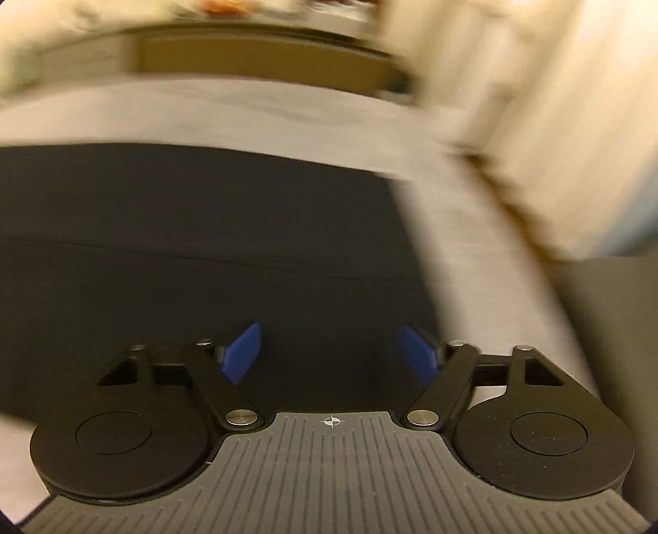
Depth estimate for the point at x=525, y=55, please.
=> 941 mm
Looking at this photo, what's the depth of the point at x=496, y=39?
=> 904 mm
What is the distance between the camera and the point at x=270, y=199?
=> 222 mm
Please compute the straight-line distance between the point at x=475, y=67 and the point at x=496, y=39.
=> 181 mm
What's the camera depth reading for the point at x=484, y=181?
=> 1355 mm
Check which of the point at x=523, y=324 and the point at x=475, y=67 is farther from the camera.
=> The point at x=475, y=67
Estimate the camera's range to the point at x=461, y=327.
=> 195 mm
